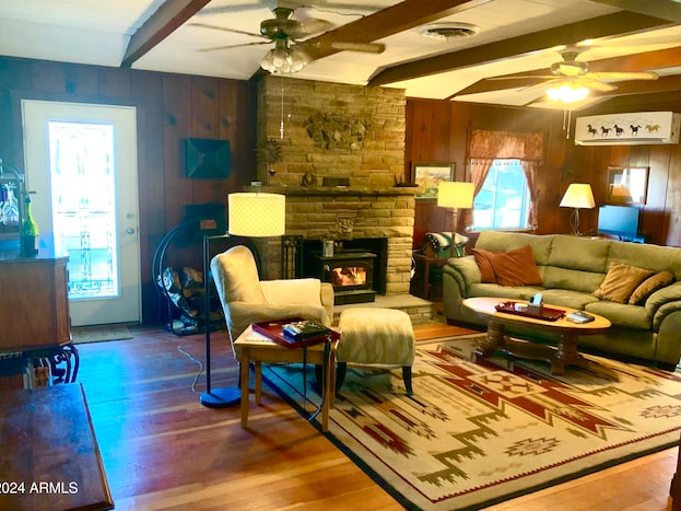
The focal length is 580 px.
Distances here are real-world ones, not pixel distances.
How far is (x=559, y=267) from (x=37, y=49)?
5.16m

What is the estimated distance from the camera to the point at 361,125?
5.94 meters

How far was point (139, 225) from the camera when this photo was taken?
544cm

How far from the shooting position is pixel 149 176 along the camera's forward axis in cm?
543

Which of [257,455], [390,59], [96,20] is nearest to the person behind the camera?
[257,455]

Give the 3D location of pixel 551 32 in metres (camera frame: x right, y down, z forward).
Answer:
(1.50, -1.59, 4.09)

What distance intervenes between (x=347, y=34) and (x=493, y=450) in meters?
2.87

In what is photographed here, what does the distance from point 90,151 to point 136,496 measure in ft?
11.5

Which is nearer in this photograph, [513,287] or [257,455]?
[257,455]

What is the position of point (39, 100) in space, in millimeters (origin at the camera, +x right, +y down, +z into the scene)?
(-2558, -1321, 4910)

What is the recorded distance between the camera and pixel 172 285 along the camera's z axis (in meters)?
5.29

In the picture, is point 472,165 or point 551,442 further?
point 472,165

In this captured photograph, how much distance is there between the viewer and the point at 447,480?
287 centimetres

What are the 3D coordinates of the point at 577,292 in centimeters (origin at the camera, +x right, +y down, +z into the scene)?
(227, 36, 551)

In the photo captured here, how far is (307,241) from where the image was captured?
19.2 feet

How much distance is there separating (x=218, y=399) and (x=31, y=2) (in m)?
2.87

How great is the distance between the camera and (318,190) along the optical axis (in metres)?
5.66

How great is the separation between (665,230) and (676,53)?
299 cm

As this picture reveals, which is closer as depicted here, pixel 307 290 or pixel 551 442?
pixel 551 442

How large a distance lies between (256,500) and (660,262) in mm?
4224

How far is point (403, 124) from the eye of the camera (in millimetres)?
6256

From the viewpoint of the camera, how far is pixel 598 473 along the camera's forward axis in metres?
3.01

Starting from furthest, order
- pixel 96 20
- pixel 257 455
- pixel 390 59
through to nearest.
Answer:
pixel 390 59 → pixel 96 20 → pixel 257 455
